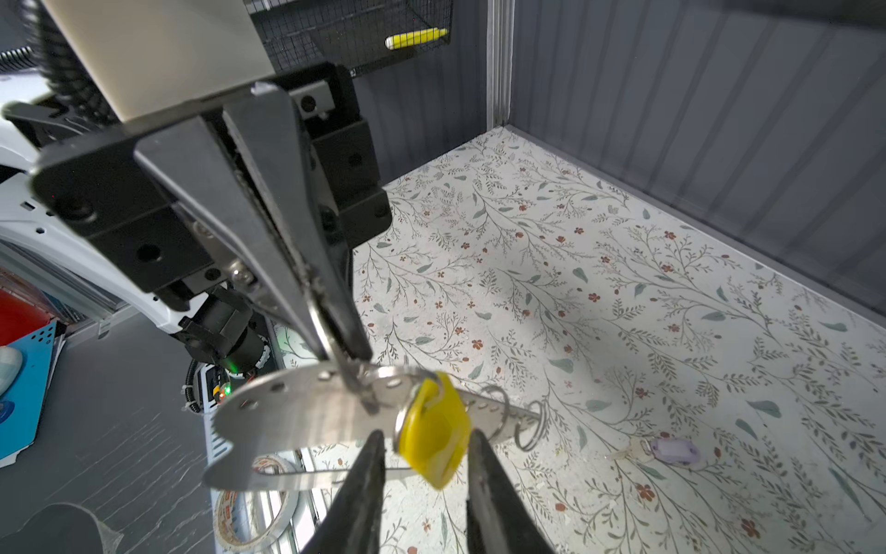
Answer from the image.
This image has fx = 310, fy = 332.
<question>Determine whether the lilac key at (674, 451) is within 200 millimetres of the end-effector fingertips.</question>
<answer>No.</answer>
